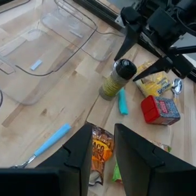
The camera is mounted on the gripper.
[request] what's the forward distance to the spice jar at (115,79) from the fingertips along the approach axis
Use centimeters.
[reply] Approximately 29.0 cm.
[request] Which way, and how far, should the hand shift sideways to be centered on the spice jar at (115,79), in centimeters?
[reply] About 4.9 cm right, I think.
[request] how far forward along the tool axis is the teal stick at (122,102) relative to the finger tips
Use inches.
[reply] Approx. 12.8 in.
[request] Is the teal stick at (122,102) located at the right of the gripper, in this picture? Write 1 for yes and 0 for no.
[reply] 1
